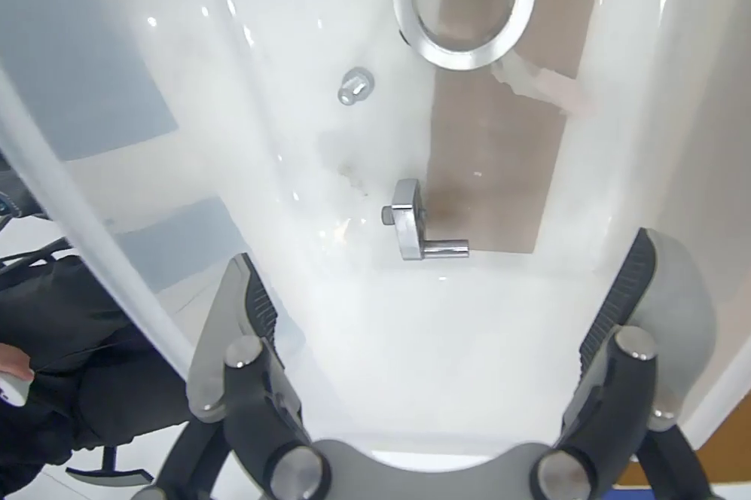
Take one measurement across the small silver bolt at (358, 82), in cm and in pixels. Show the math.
Physical size ≈ 1.8 cm
Edges: (339, 101), (369, 72)
Size in the image = √((369 − 339)² + (101 − 72)²) = 42 px
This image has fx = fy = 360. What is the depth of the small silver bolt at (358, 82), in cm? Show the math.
Distance from the camera = focal length × physical size / size in the image = 360 × 1.8 / 42 = 15.4 cm
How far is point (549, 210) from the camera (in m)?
0.19
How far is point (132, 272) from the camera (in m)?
0.10
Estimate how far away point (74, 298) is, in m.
0.59
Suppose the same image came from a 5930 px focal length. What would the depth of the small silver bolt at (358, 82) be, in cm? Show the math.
Distance from the camera = focal length × physical size / size in the image = 5930 × 1.8 / 42 = 254.1 cm
